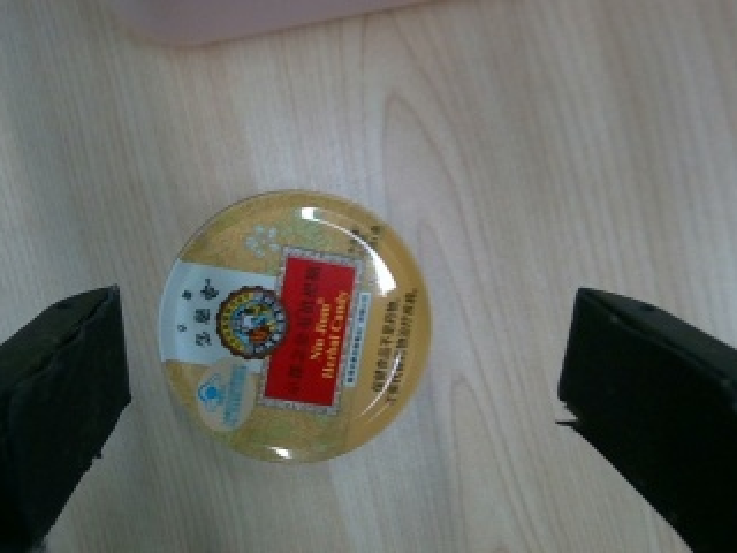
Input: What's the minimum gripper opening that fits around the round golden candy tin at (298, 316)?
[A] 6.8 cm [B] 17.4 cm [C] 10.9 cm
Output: [A]
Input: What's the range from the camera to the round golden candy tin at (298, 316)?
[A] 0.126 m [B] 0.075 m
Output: [A]
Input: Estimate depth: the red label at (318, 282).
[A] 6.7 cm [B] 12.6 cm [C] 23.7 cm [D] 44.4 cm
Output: [B]
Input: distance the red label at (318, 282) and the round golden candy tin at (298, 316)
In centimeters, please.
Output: 1.0 cm
